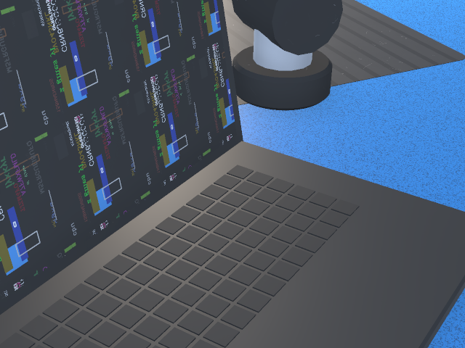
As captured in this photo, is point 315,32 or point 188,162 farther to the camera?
point 315,32

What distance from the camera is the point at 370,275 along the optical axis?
1.711 feet

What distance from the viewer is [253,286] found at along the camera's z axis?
508 millimetres

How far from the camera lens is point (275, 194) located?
60.7 centimetres

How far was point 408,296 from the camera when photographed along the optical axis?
503 mm

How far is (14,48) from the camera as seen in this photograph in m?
0.46

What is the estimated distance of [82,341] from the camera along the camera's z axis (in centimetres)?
46.0

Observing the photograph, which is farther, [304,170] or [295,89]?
[295,89]

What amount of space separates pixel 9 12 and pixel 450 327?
33.6 centimetres

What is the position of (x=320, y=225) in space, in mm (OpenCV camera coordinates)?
(65, 38, 571)

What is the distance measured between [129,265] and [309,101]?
0.31 metres

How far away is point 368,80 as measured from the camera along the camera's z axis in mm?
837

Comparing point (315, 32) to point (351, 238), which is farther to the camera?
point (315, 32)

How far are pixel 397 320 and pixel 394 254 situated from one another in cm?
7.0

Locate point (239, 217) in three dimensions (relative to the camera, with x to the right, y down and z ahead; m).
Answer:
(0.005, 0.033, 0.577)

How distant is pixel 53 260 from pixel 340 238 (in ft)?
0.66

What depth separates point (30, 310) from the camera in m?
0.48

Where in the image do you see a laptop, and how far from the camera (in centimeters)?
(188,201), 59.5 centimeters
